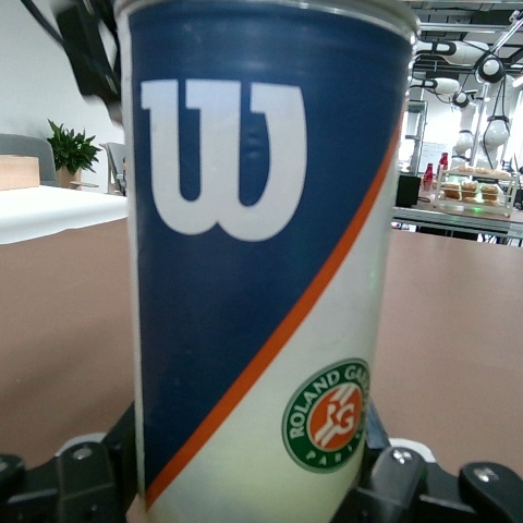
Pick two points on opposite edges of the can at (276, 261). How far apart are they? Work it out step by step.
Physical size ≈ 5.3 cm
Endpoints: (132, 261), (385, 261)
Apparent size = 385 − 132 = 253 px
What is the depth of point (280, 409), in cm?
8.5
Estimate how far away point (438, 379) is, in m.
0.373
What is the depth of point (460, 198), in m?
1.891
